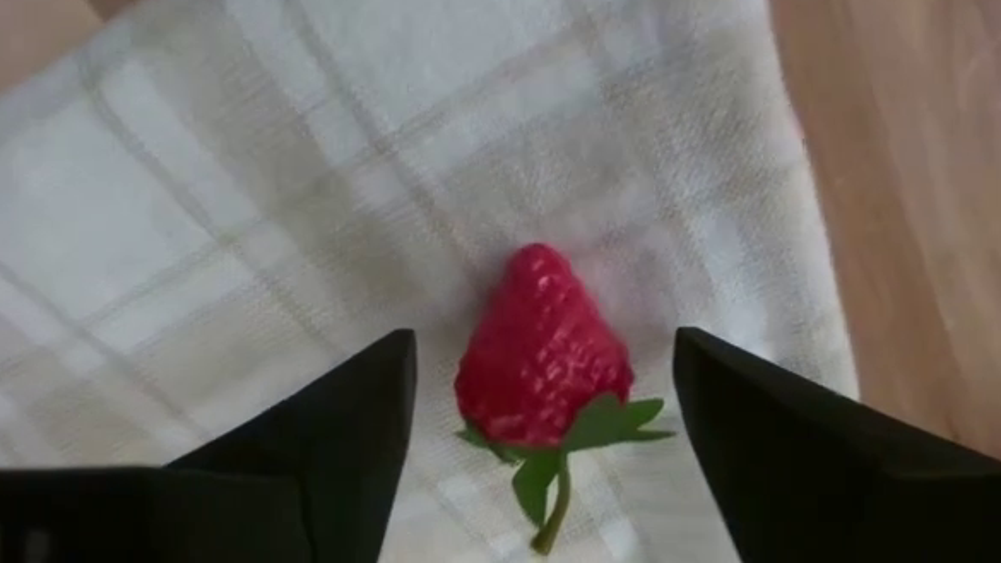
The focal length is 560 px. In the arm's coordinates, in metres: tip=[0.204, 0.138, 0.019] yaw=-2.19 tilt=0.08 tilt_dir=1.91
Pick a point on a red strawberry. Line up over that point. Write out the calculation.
Red strawberry: at (544, 367)
Going straight down, the gripper lands at: (553, 350)
Offset right in the picture ~ -0.002 m
Offset up in the picture ~ 0.007 m, after correcting for the viewing angle (in raw pixels, the point is below the landing spot)
Picture right, in the arm's axes = (cos(yaw), sin(yaw)) = (cos(-2.19), sin(-2.19)) = (-0.580, -0.814)
Picture up, in the arm's axes = (-sin(yaw), cos(yaw)) = (0.814, -0.580)
Move = offset right * picture right + offset up * picture up = -0.002 * (-0.580, -0.814) + 0.007 * (0.814, -0.580) = (0.007, -0.002) m
Target = tip + move = (0.204, 0.138) + (0.007, -0.002) = (0.211, 0.136) m
Distance to move = sqrt(0.007**2 + (-0.002)**2) = 0.007 m
Lined up before the move (within 0.02 m)? 0.007 < 0.02, so yes
